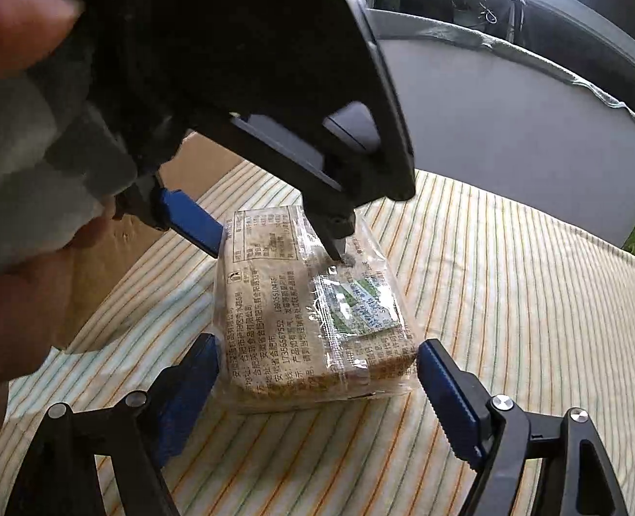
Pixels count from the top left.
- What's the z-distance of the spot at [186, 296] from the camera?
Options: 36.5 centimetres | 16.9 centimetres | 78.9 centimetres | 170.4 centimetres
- 16.9 centimetres
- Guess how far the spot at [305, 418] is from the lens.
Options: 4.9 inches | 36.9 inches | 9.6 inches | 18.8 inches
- 4.9 inches
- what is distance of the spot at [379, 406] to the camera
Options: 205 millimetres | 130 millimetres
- 130 millimetres
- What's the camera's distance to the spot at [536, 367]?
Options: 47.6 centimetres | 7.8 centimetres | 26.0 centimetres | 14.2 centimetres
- 14.2 centimetres
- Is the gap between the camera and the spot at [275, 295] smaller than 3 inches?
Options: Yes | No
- No
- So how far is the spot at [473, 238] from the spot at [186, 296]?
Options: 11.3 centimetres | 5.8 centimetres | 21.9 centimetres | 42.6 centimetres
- 21.9 centimetres
